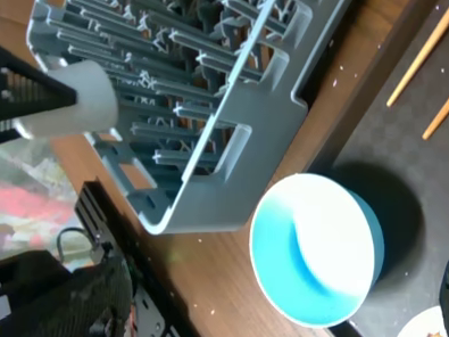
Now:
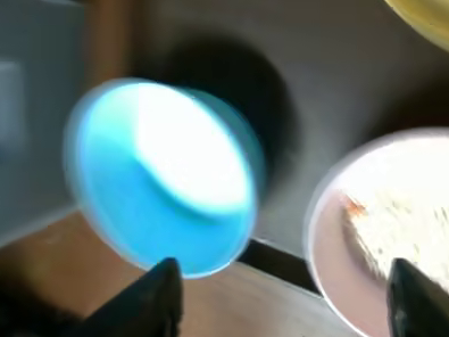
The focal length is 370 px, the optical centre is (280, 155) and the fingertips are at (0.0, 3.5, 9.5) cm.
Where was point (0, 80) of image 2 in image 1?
[240, 136]
